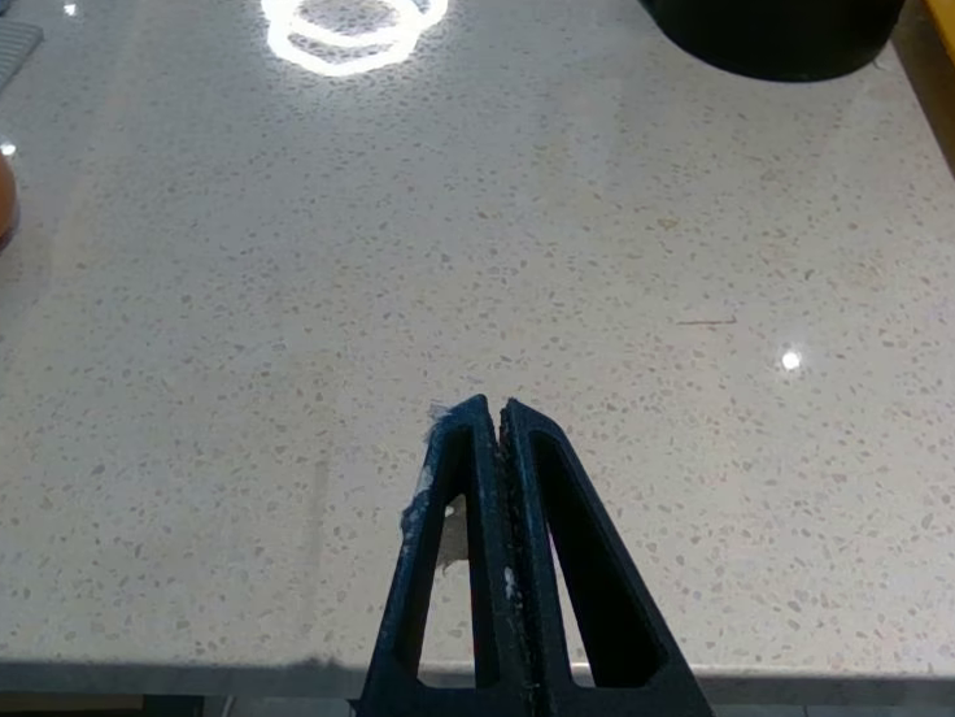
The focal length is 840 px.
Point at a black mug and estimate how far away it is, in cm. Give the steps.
Position in the image: (783, 34)
Opposite edges: (666, 34), (889, 34)
Span in pixels = 889 - 666 = 223 px
Real span ≈ 11.5 cm
Distance from the camera = focal length · real span / span in pixels = 840 · 11.5 / 223 = 43.3 cm
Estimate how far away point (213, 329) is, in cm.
35.5
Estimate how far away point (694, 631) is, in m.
0.283
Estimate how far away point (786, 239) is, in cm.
38.5
